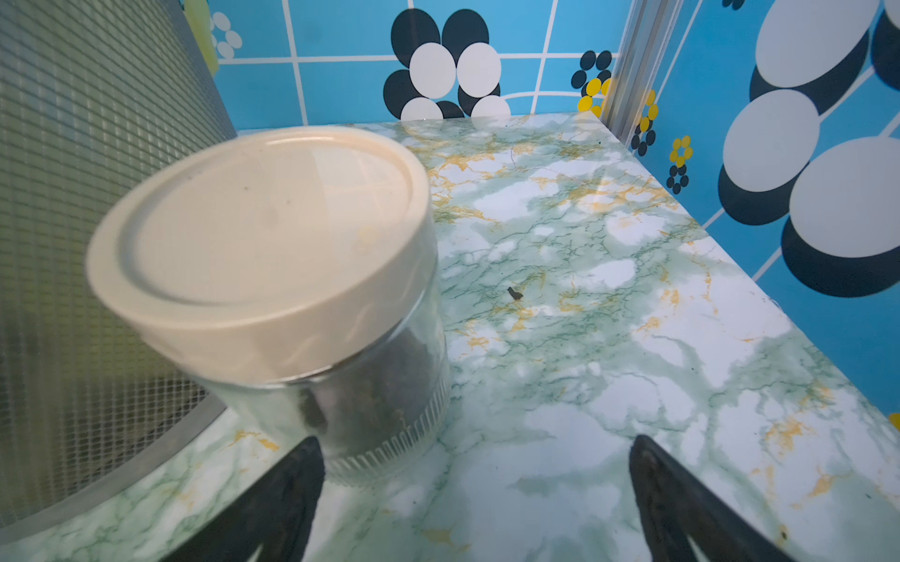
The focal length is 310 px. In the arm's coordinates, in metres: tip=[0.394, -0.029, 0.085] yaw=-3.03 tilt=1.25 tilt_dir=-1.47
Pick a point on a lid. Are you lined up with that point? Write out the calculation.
Lid: pixel (286, 221)
Going straight down, the gripper lands at: (462, 510)
Gap right in the image ≈ -0.051 m
Gap up in the image ≈ 0.037 m
Image right, in the arm's axes = (cos(yaw), sin(yaw)) = (cos(-3.03), sin(-3.03)) = (-0.994, -0.111)
Image up, in the arm's axes = (-sin(yaw), cos(yaw)) = (0.111, -0.994)
Move = gap right × image right + gap up × image up = -0.051 × (-0.994, -0.111) + 0.037 × (0.111, -0.994) = (0.055, -0.031) m
Target = tip + move = (0.394, -0.029) + (0.055, -0.031) = (0.449, -0.060) m
Length of the move = √(0.055² + (-0.031)²) = 0.063 m
Lined up (within 0.02 m)? 0.063 ≥ 0.02, so no
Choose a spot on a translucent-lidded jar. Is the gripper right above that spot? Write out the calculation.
Translucent-lidded jar: pixel (264, 258)
Going straight down, the gripper lands at: (462, 510)
Gap right in the image ≈ -0.051 m
Gap up in the image ≈ 0.024 m
Image right, in the arm's axes = (cos(yaw), sin(yaw)) = (cos(-3.03), sin(-3.03)) = (-0.994, -0.111)
Image up, in the arm's axes = (-sin(yaw), cos(yaw)) = (0.111, -0.994)
Move = gap right × image right + gap up × image up = -0.051 × (-0.994, -0.111) + 0.024 × (0.111, -0.994) = (0.053, -0.018) m
Target = tip + move = (0.394, -0.029) + (0.053, -0.018) = (0.447, -0.047) m
Length of the move = √(0.053² + (-0.018)²) = 0.056 m
Lined up (within 0.02 m)? 0.056 ≥ 0.02, so no
